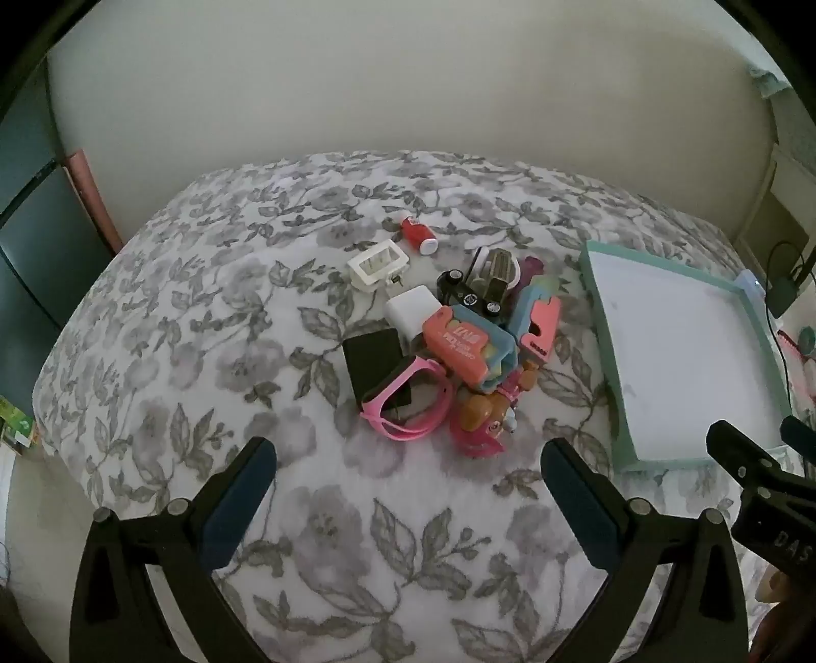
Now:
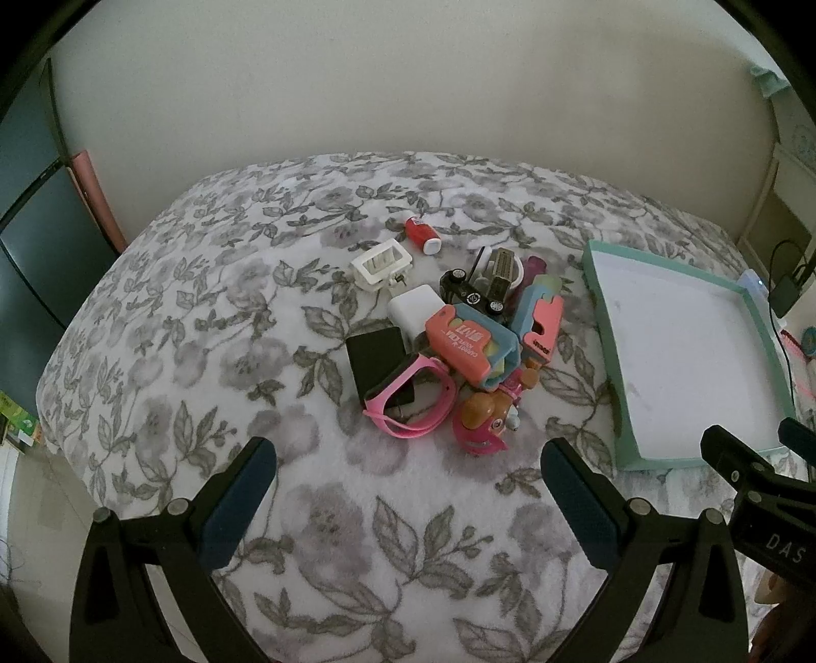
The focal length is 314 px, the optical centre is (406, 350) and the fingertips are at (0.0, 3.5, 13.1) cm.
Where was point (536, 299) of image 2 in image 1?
[533, 300]
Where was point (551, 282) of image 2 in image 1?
[548, 282]
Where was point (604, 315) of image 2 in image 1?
[601, 316]
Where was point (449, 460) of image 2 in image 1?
[447, 462]
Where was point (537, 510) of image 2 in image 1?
[534, 511]
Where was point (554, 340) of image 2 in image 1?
[551, 341]
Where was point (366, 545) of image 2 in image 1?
[364, 547]
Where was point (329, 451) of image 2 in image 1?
[326, 453]
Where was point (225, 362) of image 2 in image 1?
[221, 364]
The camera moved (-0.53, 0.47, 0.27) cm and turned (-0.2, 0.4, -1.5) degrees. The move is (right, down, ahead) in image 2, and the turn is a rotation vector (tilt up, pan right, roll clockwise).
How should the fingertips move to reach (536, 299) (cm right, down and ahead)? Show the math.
Same point in image 1: (533, 300)
Lens distortion: small
Corrected for the turn = (533, 300) rotated by (0.2, -0.4, 1.5) degrees = (532, 302)
Parallax in x = 532 - 536 = -4 px, too small to triangulate
Depth ≈ 24.3 cm
Right of the camera ≈ 10.8 cm
Down from the camera ≈ -4.2 cm
Offset = (right, down, depth) - fingertips = (10.8, -4.2, 24.3) - (0.0, 3.5, 13.1) = (10.8, -7.7, 11.2) cm
Between the fingers? no
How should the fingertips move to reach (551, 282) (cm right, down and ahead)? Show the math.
Same point in image 1: (548, 282)
Lens distortion: small
Corrected for the turn = (548, 282) rotated by (0.2, -0.4, 1.5) degrees = (547, 285)
Parallax in x = 547 - 551 = -4 px, too small to triangulate
Depth ≈ 26.5 cm
Right of the camera ≈ 13.5 cm
Down from the camera ≈ -6.3 cm
Offset = (right, down, depth) - fingertips = (13.5, -6.3, 26.5) - (0.0, 3.5, 13.1) = (13.5, -9.8, 13.4) cm
Between the fingers? no
